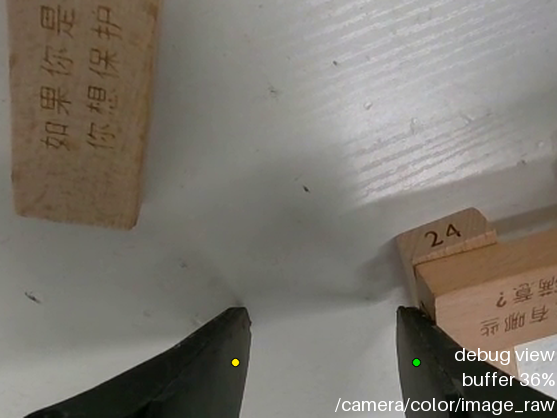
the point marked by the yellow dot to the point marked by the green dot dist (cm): 5.0
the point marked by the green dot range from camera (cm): 10.4
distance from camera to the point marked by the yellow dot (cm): 13.4
